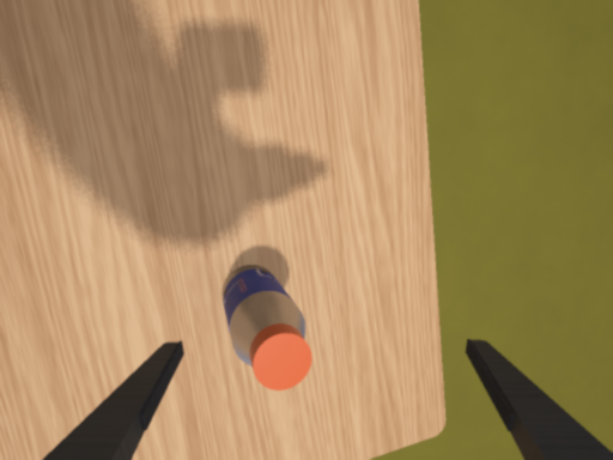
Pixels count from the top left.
(1) Now find how far the spot at (431, 103) is from the bottle at (266, 327). Answer in cm.
Solution: 24 cm
(2) Now find how far the spot at (521, 97) is from the spot at (443, 237). Answer in cm.
Solution: 15 cm
(3) Now find how far the spot at (551, 339) is from the spot at (19, 38). Answer in cm.
Solution: 52 cm
